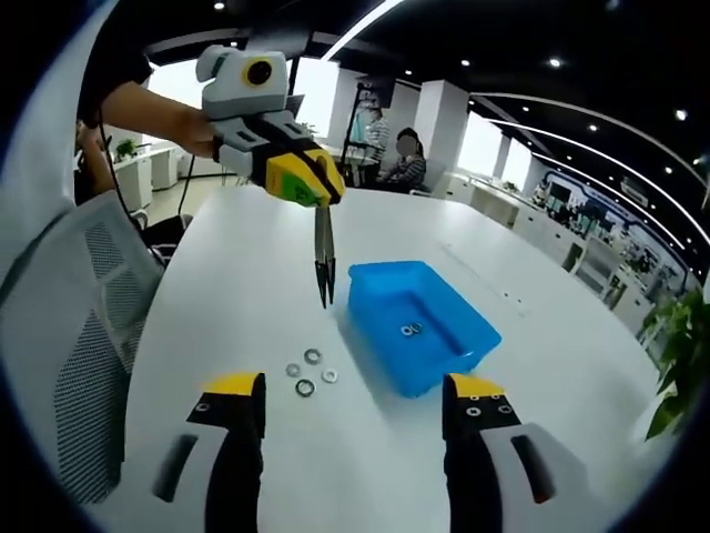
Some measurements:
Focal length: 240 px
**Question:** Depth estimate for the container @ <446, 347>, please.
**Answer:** 26.2 cm

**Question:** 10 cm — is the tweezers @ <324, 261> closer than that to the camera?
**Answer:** no

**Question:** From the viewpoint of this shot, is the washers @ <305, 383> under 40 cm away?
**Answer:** yes

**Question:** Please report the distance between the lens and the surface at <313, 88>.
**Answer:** 327.3 cm

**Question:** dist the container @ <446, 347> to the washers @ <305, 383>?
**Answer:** 17.1 cm

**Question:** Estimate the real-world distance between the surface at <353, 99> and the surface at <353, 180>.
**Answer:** 264.7 cm

